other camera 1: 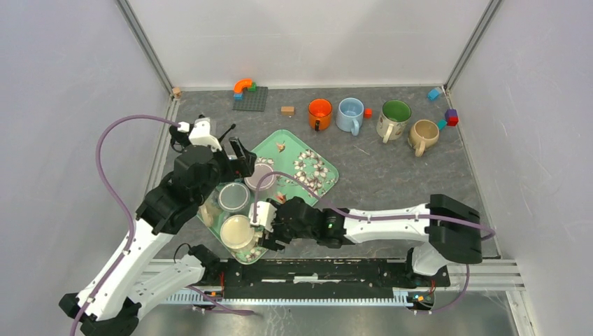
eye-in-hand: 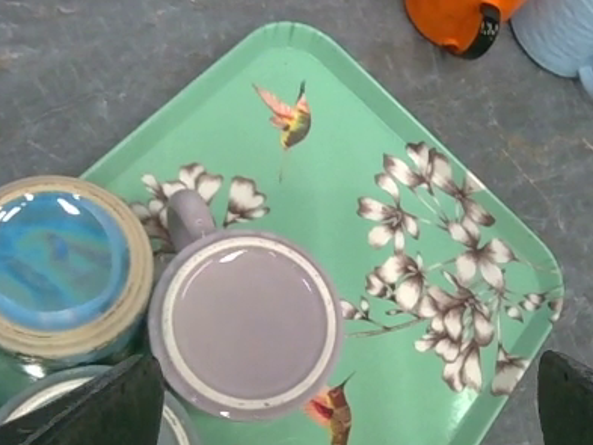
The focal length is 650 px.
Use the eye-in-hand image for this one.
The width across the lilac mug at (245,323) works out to 3.9in.
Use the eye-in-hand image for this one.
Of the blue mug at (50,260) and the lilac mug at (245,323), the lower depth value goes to the blue mug.
